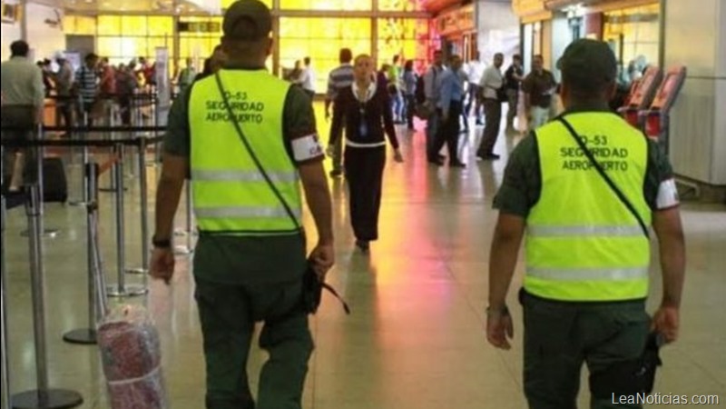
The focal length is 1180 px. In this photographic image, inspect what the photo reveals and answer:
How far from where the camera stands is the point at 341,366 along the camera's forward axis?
6500 mm

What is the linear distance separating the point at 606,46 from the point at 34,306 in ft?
11.0

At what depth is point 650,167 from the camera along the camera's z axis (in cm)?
384

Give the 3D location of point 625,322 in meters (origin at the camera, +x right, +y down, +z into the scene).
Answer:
(0.84, 0.38, 3.78)

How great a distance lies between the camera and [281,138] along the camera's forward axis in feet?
14.3

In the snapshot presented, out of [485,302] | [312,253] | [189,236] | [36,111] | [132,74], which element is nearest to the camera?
[312,253]

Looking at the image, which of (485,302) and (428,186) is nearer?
(485,302)

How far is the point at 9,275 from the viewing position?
365 inches

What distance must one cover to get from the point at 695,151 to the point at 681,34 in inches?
66.1

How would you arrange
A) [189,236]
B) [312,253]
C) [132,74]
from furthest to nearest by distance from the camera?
[132,74], [189,236], [312,253]

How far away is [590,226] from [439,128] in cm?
1559

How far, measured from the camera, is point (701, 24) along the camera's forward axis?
14312 mm

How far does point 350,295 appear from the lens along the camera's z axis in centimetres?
848

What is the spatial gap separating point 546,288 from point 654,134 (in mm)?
11153

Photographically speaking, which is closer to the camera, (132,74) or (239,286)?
(239,286)

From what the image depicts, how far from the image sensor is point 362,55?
10242 mm

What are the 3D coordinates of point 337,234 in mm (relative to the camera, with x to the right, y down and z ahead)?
(-251, 286, 11469)

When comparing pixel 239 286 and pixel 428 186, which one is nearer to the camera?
pixel 239 286

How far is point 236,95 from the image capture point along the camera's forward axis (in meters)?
4.31

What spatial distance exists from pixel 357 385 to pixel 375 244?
15.6 feet

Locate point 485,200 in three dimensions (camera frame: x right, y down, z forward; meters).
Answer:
(1.49, -0.05, 14.29)

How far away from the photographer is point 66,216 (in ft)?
41.7

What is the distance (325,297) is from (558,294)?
467 centimetres
